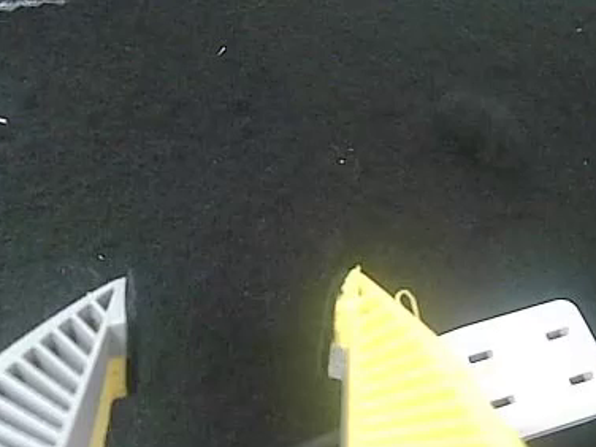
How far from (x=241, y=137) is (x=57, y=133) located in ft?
0.20

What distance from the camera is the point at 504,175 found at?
0.25 meters

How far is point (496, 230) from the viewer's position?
240 mm

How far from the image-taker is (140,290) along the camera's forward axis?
0.674ft

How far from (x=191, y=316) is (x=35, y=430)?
116 mm

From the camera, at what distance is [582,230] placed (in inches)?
9.69

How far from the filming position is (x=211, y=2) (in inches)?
11.17

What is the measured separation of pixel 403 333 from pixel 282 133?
0.14 metres

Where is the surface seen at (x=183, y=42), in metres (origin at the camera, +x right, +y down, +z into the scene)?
(-0.043, -0.069, 0.268)

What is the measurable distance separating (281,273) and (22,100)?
0.11 meters

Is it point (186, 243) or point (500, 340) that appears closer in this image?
point (500, 340)

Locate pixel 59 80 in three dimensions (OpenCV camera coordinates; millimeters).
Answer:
(-84, -51, 246)

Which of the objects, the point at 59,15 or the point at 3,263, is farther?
the point at 59,15

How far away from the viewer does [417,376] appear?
113mm

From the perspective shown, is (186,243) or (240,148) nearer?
(186,243)

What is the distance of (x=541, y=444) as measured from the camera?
0.20 metres

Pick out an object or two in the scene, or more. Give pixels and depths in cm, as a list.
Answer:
- socket [528, 370]: 19.1 cm

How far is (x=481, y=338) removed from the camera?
194 millimetres
